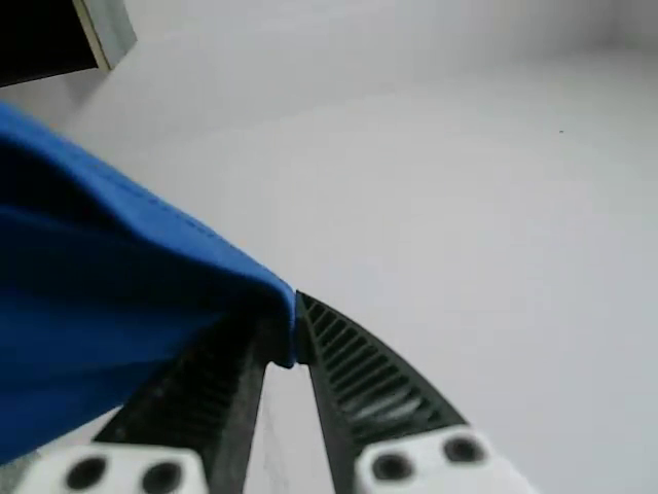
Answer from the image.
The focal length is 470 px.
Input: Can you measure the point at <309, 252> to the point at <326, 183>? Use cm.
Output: 15.3 centimeters
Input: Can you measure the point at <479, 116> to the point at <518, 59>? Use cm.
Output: 26.1 centimeters
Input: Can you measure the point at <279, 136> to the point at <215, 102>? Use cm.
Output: 15.3 centimeters
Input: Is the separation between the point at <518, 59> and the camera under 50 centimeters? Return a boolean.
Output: false
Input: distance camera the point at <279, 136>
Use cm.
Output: 80.7 centimeters
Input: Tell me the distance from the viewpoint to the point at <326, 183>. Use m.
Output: 0.660 meters
